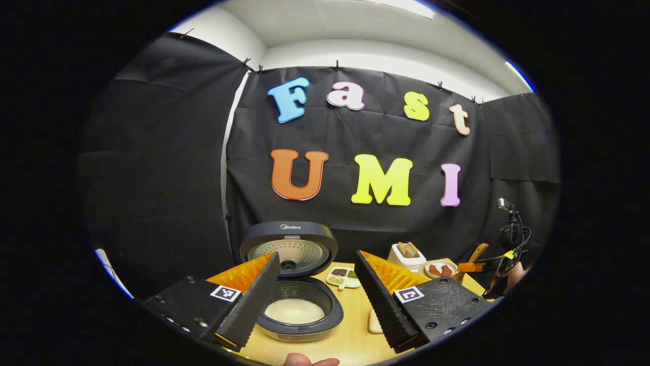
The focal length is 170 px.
Tell me if point (298, 92) is nearer to the camera than 1700 mm. Return a boolean.
True
Tell me if the white toaster near (406, 256) is nearer to the camera than 1000 mm. Return a boolean.
True
Tell me if the white plate near (439, 266) is nearer to the camera than 260 mm. Return a boolean.
False
Tell me if point (266, 245) is nearer to the camera than 500 mm. Return a boolean.
True
